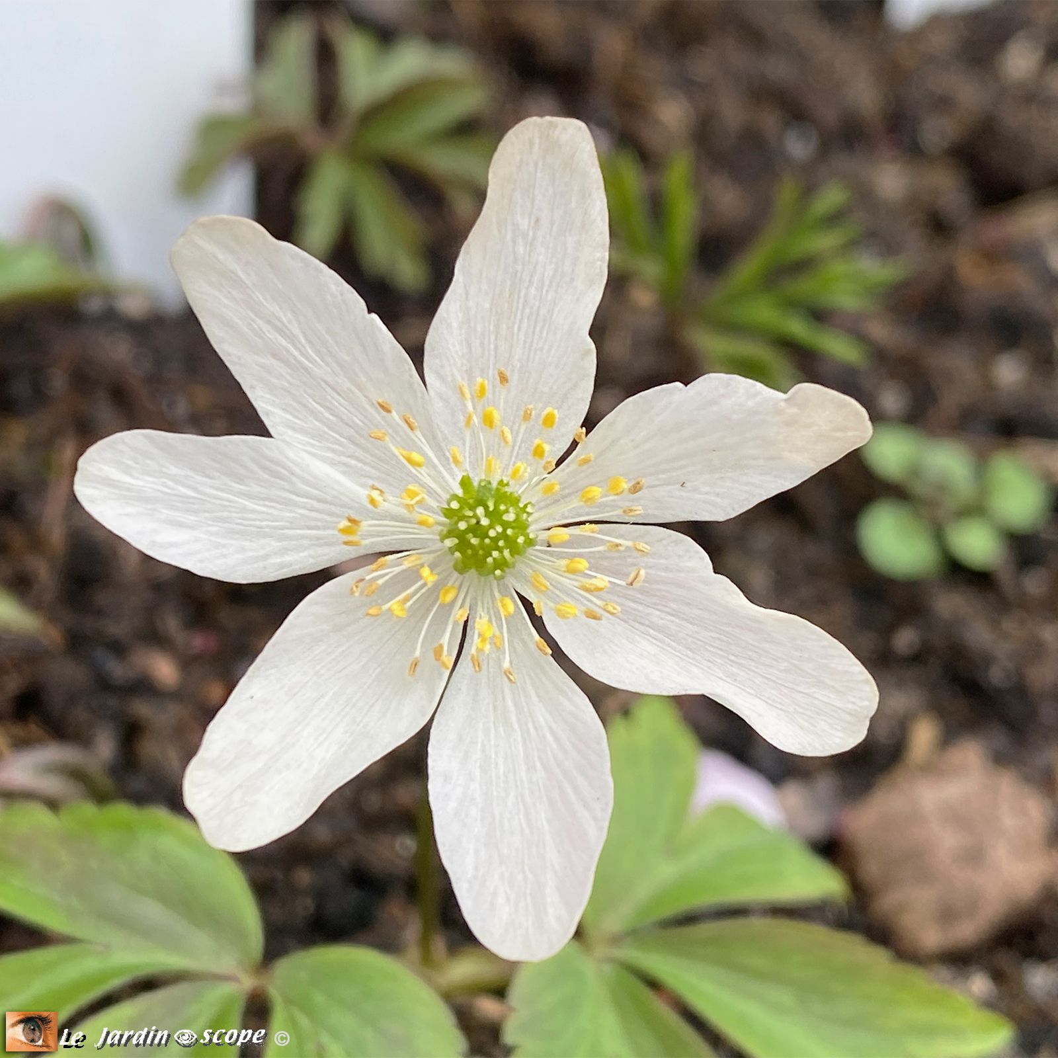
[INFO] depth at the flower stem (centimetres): 8
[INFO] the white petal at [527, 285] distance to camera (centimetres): 7
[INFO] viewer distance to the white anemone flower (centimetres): 7
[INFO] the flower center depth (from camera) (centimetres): 7
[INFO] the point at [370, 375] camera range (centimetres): 7
